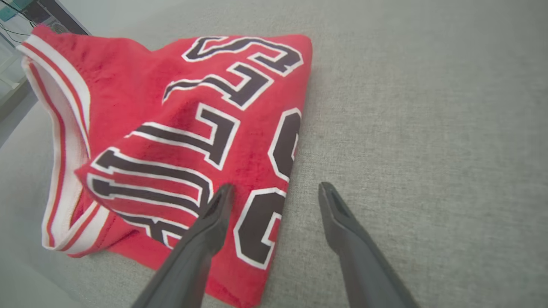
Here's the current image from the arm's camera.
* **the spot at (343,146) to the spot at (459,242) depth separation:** 33 mm.
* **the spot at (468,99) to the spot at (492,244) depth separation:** 23 mm.
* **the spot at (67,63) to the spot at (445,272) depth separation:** 45 mm.
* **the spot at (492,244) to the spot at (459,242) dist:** 12 mm.
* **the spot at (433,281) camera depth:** 87 mm.
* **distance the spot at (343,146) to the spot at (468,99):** 68 mm.
